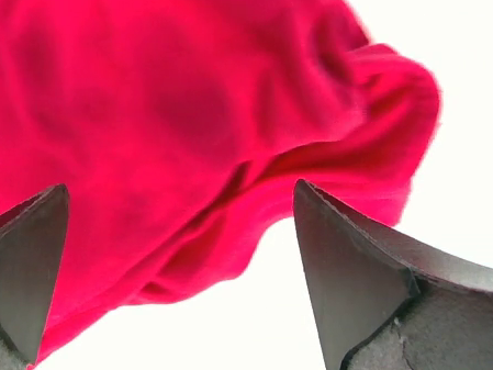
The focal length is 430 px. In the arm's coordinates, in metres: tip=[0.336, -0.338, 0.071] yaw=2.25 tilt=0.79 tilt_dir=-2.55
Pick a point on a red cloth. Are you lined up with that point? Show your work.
Red cloth: at (135, 41)
Spot straight below the gripper: (175, 183)
Offset right in the image ~ -0.014 m
Offset up in the image ~ 0.055 m
Image right, in the arm's axes = (cos(yaw), sin(yaw)) = (cos(2.25), sin(2.25)) = (-0.628, 0.778)
Image up, in the arm's axes = (-sin(yaw), cos(yaw)) = (-0.778, -0.628)
Move = offset right * image right + offset up * image up = -0.014 * (-0.628, 0.778) + 0.055 * (-0.778, -0.628) = (-0.034, -0.045) m
Target = tip + move = (0.336, -0.338) + (-0.034, -0.045) = (0.302, -0.383) m
Length of the move = sqrt((-0.034)**2 + (-0.045)**2) = 0.056 m
Lined up (within 0.02 m)? 0.056 >= 0.02, so no
